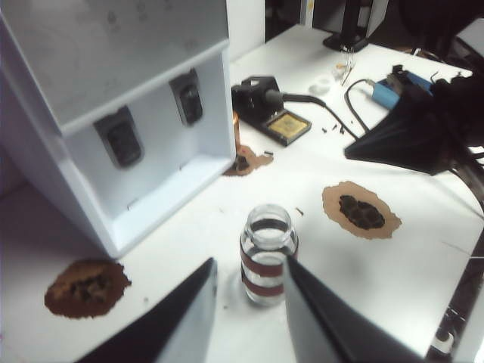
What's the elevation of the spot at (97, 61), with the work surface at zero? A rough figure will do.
252 millimeters
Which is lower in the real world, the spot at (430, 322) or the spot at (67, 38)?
the spot at (430, 322)
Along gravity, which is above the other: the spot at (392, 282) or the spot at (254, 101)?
the spot at (254, 101)
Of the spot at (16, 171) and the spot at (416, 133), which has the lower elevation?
the spot at (16, 171)
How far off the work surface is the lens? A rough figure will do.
391 millimeters
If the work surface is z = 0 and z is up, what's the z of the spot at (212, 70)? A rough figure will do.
170 millimeters
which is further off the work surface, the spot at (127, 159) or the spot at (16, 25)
the spot at (16, 25)
